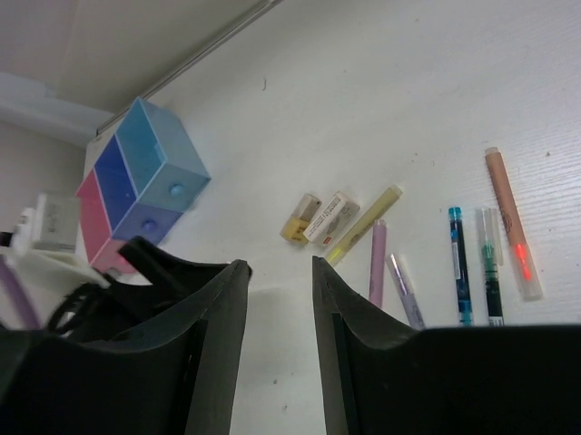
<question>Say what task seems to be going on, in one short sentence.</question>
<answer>The gripper seems to be tidying up stationery, perhaps by sorting it into the colored compartments.</answer>
<question>Exercise: find the lateral displacement from the fingertips to the pens seen at (460,263). Report lengths in m. Number only. Count left as positive.</question>
<answer>-0.139</answer>
<question>How much reach is still needed along the approach axis to get level with the pens seen at (460,263)? Report lengths in m. Number only.</question>
<answer>0.074</answer>
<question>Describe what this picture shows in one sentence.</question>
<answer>A black gripper hovers over a white surface with several pens or markers, two small block-like items, and a set of pink, purple and light blue compartments off to the left.</answer>
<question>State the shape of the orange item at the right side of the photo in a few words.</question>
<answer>Long, thin and stick-like.</answer>
